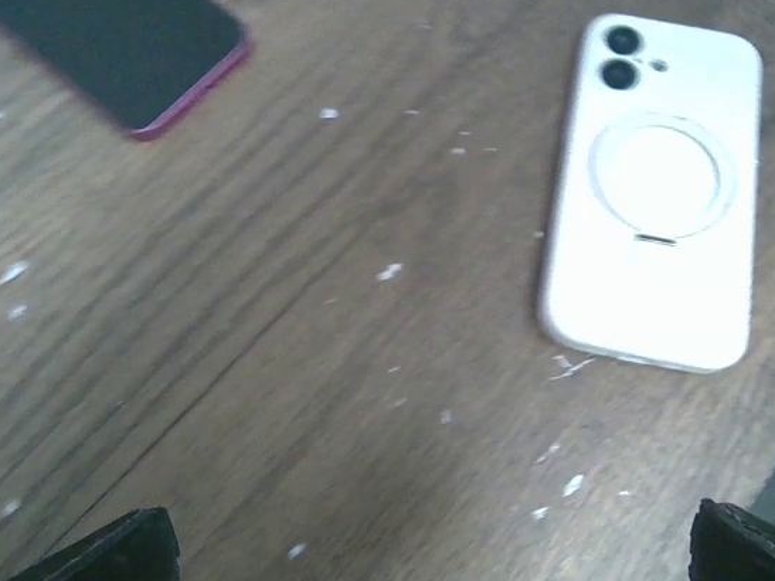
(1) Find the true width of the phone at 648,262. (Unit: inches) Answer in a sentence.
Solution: The phone at 648,262 has a width of 3.0 inches.
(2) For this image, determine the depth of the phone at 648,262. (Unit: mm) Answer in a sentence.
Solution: Looking through the camera, the phone at 648,262 is about 208 millimeters away.
